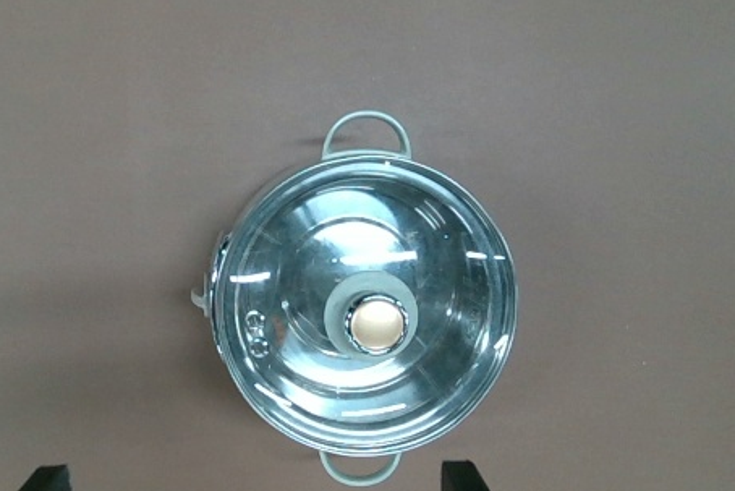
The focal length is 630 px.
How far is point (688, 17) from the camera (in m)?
0.615
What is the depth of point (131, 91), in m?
0.602
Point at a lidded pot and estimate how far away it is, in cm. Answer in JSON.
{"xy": [368, 315], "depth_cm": 44.8}
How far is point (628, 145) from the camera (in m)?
0.625
